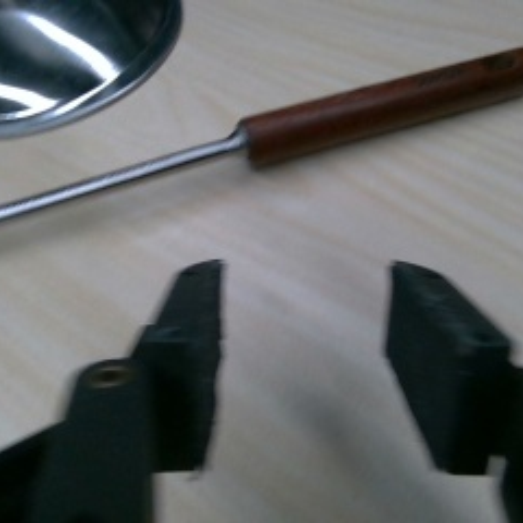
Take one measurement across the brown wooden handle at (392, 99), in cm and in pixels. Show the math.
Real size ≈ 1.7 cm
Edge pixels: (388, 83), (399, 127)
Size in the image = √((399 - 388)² + (127 - 83)²) = 45 px
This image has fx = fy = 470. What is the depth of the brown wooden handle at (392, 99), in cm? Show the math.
Depth = focal length · real size / size in the image = 470 · 1.7 / 45 = 17.8 cm
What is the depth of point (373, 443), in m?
0.129
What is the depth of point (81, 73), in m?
0.201
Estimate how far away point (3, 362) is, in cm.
14.5
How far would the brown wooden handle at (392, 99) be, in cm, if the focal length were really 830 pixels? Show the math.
Depth = focal length · real size / size in the image = 830 · 1.7 / 45 = 31.4 cm
